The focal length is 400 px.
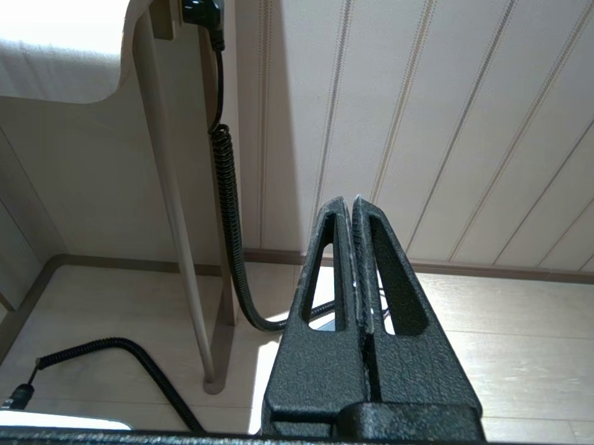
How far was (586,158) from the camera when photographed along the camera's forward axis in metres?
0.793

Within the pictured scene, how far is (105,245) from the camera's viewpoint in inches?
41.09

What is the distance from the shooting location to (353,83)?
686mm

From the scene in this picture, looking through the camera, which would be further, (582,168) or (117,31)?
(582,168)

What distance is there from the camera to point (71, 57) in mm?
289

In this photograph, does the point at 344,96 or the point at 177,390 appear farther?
the point at 177,390

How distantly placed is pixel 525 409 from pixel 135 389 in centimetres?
83.6

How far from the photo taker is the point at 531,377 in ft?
2.886

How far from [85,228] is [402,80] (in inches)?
31.81

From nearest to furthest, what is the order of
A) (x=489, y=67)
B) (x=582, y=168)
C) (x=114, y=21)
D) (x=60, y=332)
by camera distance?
(x=114, y=21), (x=489, y=67), (x=582, y=168), (x=60, y=332)

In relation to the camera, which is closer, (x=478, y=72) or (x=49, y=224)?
(x=478, y=72)

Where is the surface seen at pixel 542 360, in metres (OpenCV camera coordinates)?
(0.591, 0.331, 0.908)

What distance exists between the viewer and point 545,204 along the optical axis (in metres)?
0.906

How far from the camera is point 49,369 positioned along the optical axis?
0.854 m

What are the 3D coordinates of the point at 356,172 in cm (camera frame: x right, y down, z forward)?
(13.2, -11.0, 85.4)

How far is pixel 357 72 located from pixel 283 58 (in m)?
0.127

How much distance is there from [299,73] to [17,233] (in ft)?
2.430

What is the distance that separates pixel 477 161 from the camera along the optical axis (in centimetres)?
81.4

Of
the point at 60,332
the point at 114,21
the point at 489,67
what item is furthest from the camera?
the point at 60,332

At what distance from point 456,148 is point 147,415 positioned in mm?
823

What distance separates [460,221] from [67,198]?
92.6 cm

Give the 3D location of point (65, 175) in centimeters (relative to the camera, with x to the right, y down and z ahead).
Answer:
(-48.0, -9.9, 84.9)

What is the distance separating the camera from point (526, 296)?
1020 millimetres
